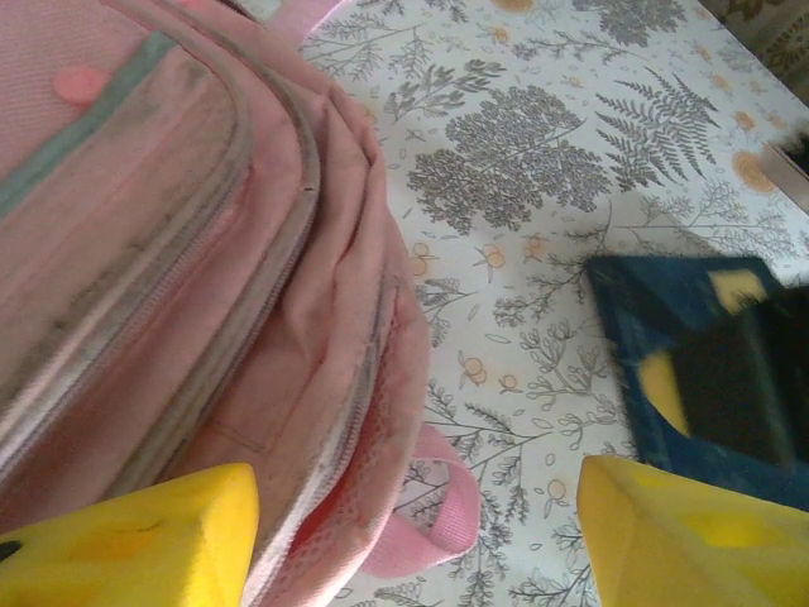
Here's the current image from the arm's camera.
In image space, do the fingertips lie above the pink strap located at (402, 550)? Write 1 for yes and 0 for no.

1

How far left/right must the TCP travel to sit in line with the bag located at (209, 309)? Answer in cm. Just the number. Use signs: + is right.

-6.1

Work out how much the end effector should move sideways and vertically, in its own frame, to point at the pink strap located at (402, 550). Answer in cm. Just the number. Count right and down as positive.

-0.5, 10.3

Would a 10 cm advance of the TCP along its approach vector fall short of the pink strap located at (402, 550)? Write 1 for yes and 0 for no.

0

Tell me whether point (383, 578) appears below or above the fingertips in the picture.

below

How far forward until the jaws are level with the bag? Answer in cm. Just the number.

6.1

